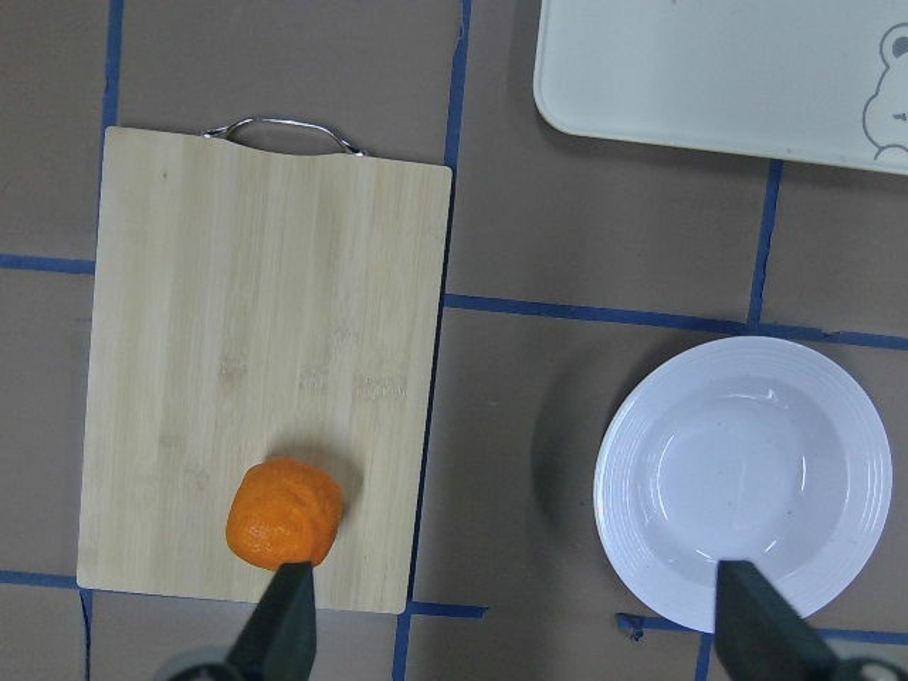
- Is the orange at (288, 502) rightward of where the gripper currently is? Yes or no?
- no
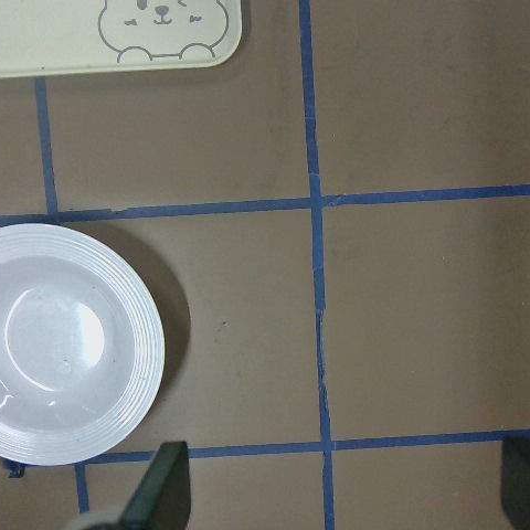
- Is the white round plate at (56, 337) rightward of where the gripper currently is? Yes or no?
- no
